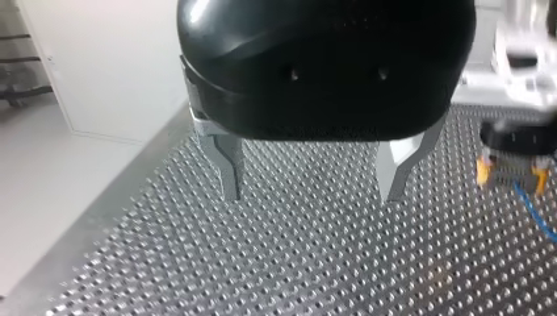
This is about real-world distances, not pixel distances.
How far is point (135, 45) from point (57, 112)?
0.863m

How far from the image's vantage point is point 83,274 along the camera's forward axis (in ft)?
1.467

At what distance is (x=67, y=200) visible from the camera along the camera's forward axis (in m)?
1.560

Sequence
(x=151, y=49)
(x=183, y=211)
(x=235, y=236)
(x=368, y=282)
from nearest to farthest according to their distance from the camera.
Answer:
(x=368, y=282), (x=235, y=236), (x=183, y=211), (x=151, y=49)

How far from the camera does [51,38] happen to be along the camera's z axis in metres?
1.564

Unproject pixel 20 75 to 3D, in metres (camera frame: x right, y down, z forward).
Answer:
(-1.369, -0.493, 2.083)

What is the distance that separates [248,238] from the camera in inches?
19.20

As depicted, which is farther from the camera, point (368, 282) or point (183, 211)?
point (183, 211)

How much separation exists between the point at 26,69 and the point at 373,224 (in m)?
2.168

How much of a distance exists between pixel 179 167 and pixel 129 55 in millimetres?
1101

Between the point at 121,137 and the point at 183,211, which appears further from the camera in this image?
the point at 121,137

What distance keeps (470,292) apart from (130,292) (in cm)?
36.5

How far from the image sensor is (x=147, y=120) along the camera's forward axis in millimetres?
1707

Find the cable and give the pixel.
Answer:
(532,211)

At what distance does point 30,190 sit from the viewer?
1.608 meters

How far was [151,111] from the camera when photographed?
1.668 metres

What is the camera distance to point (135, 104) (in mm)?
1670

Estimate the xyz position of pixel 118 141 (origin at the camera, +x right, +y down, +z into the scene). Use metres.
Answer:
(-0.760, -0.134, 1.853)
